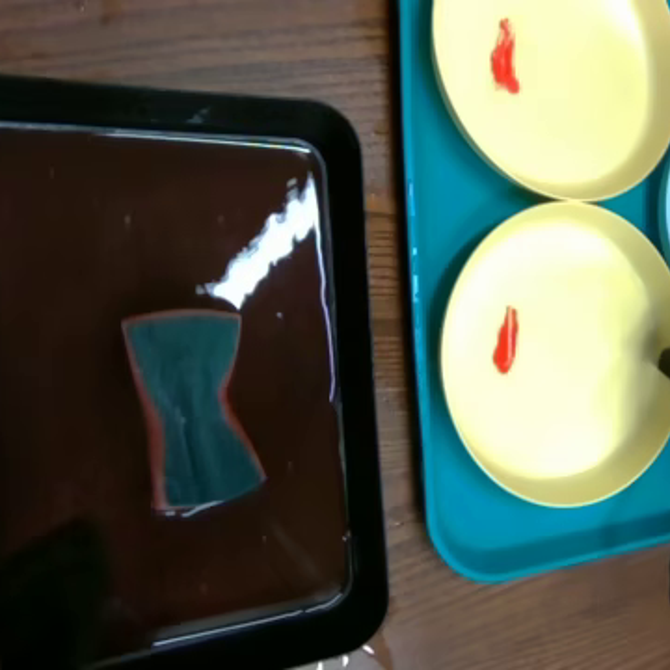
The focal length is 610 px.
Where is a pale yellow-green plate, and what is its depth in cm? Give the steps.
Pixel: (564, 421)
Opposite edges: (549, 505), (576, 203)
Size in pixels = √((576 - 549)² + (505 - 203)²) = 303 px
Real size ≈ 19.2 cm
Distance from the camera = focal length × real size / size in pixels = 610 × 19.2 / 303 = 38.7 cm
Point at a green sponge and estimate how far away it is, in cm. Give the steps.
Pixel: (185, 341)
Opposite edges: (179, 311), (211, 505)
Size in pixels = √((211 - 179)² + (505 - 311)²) = 197 px
Real size ≈ 9.3 cm
Distance from the camera = focal length × real size / size in pixels = 610 × 9.3 / 197 = 28.8 cm
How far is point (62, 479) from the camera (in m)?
0.28
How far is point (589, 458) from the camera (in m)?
0.40
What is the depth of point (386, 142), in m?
0.35
